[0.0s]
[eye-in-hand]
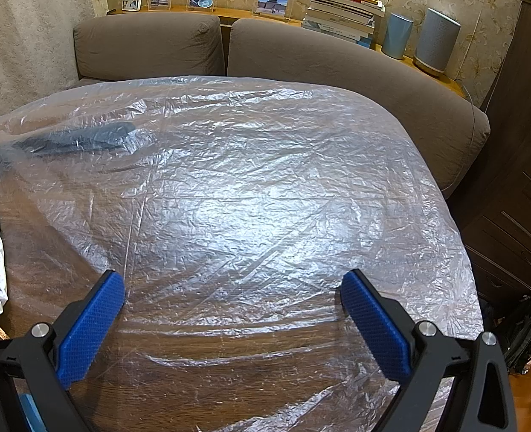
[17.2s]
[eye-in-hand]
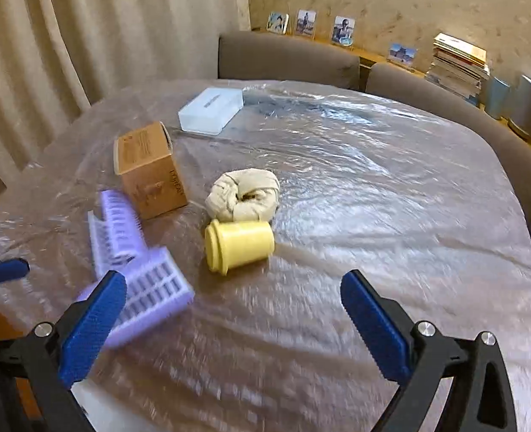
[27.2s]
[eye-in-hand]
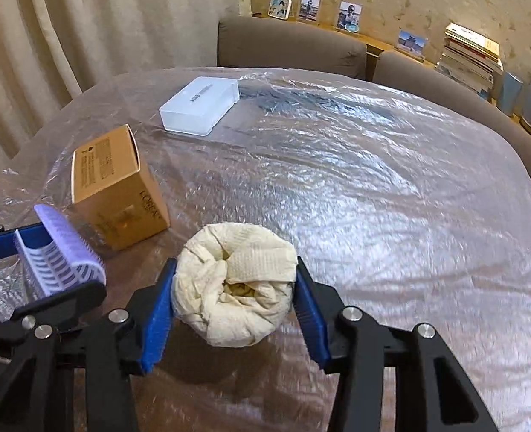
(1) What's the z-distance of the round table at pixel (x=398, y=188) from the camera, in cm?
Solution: 19 cm
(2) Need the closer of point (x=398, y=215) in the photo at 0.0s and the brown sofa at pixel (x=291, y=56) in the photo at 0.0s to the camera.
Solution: point (x=398, y=215) in the photo at 0.0s
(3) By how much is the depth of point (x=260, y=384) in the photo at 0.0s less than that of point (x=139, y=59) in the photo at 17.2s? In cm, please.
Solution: 100 cm
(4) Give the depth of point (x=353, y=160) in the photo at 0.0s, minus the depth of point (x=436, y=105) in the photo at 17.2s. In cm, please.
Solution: -59 cm
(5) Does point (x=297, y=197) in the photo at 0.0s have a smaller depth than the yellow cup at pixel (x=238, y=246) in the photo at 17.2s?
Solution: yes
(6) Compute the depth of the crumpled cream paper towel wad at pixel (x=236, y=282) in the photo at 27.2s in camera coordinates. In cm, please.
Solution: 10 cm
